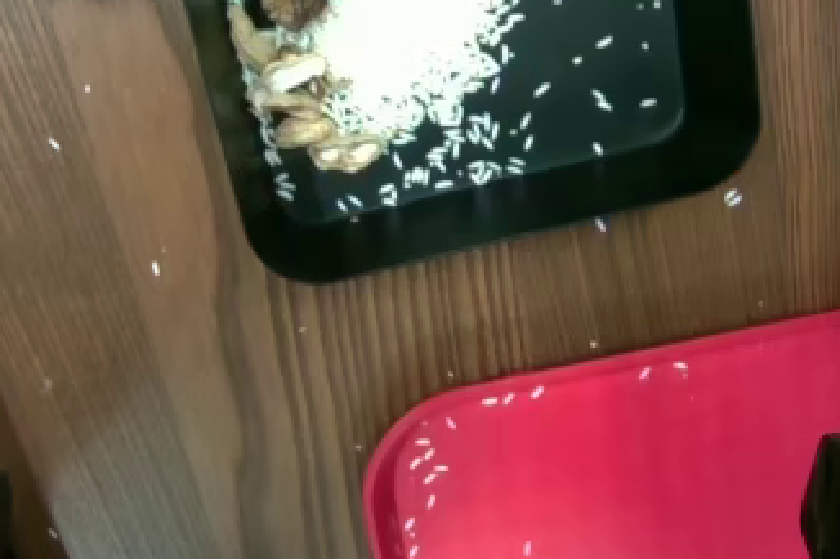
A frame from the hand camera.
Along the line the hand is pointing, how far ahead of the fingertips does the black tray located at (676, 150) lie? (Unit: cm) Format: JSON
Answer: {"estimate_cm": 24.0}
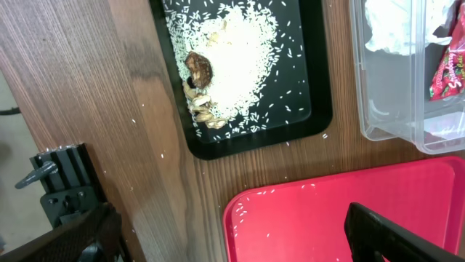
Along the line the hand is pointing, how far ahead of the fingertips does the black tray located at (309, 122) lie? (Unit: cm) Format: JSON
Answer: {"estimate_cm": 24.0}
